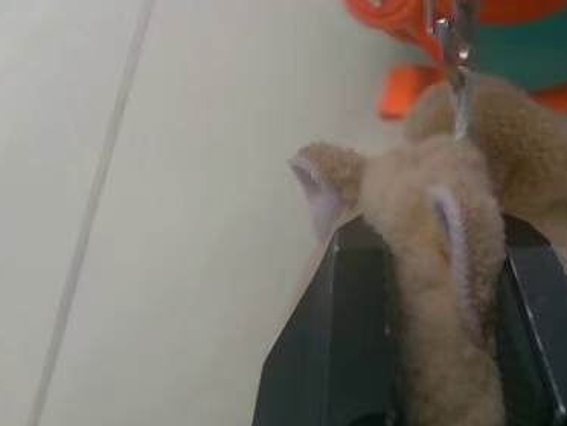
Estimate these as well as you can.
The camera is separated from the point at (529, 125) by 9.7cm.
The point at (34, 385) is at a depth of 27.2cm.
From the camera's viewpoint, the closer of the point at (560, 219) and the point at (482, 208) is the point at (482, 208).
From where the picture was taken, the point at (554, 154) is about 9.7cm away.
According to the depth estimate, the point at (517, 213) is 9.8cm from the camera.
